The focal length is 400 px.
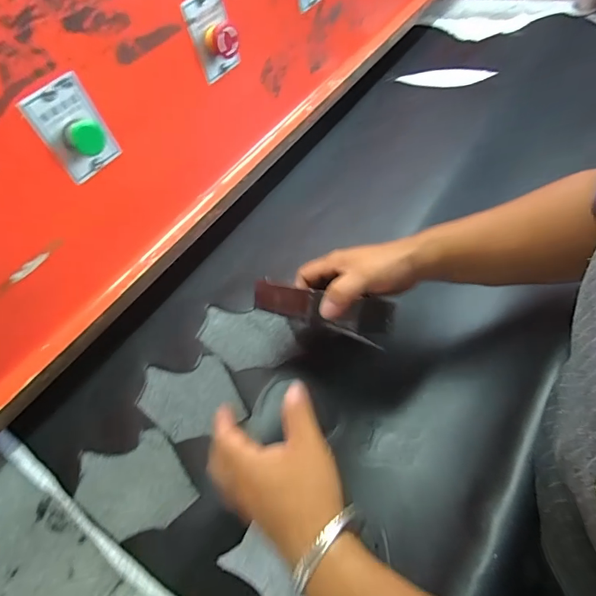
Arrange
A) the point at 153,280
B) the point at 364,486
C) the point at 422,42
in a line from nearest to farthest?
the point at 364,486 < the point at 153,280 < the point at 422,42

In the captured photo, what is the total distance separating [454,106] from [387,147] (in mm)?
162

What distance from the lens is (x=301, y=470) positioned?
0.927 feet

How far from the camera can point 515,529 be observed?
0.327 metres

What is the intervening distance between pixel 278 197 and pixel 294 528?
506 millimetres

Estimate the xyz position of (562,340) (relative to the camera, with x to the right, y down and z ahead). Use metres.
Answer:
(0.271, 0.043, 0.410)

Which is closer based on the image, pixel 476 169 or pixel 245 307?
pixel 245 307

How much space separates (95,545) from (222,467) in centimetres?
19.6

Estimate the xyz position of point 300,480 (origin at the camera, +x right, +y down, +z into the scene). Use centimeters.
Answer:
(0.1, 12.7, 27.7)

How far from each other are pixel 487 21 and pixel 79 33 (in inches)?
33.27

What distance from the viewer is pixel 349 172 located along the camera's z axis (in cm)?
67.1

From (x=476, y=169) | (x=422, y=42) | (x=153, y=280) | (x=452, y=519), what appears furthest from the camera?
(x=422, y=42)

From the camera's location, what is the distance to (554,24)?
0.810 meters

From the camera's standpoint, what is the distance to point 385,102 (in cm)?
76.2

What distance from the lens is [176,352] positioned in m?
0.510

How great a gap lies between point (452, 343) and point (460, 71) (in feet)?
1.927

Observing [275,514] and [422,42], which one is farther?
[422,42]

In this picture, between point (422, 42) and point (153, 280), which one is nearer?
point (153, 280)

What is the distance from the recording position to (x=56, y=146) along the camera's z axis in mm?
399

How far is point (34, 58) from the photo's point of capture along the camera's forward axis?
358mm

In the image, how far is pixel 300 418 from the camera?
31.1 cm

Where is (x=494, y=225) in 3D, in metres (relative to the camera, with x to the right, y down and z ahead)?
(0.186, -0.068, 0.378)

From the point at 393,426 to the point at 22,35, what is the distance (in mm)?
502
